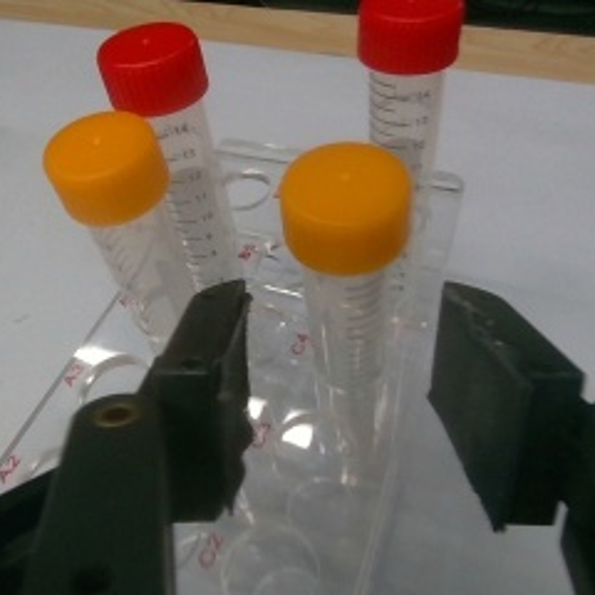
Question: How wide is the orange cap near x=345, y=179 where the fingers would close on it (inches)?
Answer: about 0.8 inches

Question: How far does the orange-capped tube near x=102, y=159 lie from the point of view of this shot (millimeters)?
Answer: about 93 millimeters

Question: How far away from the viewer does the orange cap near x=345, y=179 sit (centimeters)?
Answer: about 8.2 centimeters

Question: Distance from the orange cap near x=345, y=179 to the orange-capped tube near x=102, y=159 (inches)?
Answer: about 1.7 inches

